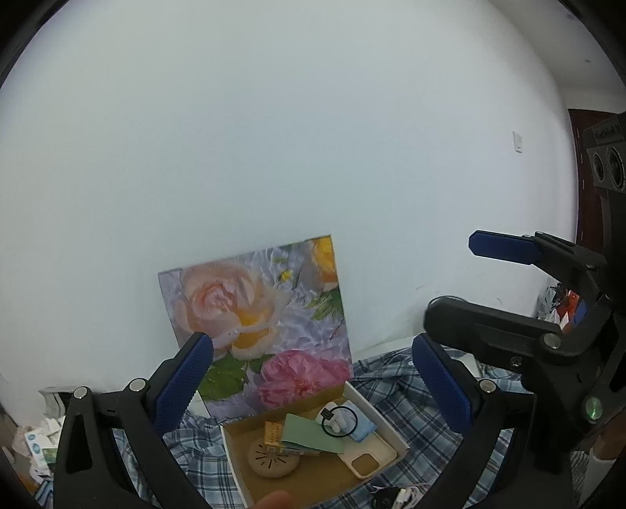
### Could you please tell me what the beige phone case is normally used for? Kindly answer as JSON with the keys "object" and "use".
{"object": "beige phone case", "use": "protecting a mobile phone from knocks and scratches"}

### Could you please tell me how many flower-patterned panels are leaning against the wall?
Just one.

### So how far away from us is the shallow cardboard box located at (385, 425) in this picture (inches)? Tell me briefly.
Somewhere near 11.6 in.

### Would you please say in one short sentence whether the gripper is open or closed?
The gripper is open.

